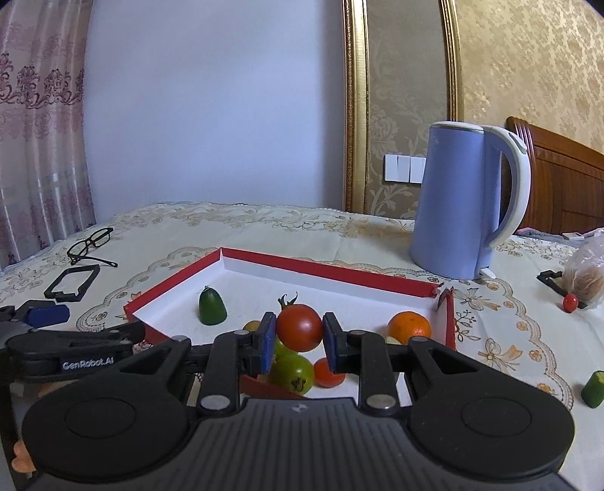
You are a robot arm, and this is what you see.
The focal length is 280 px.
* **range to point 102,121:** 97.3 centimetres.
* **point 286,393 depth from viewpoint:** 16.8 centimetres.
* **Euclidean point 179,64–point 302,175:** 69.1 centimetres.
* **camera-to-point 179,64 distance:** 86.8 centimetres.
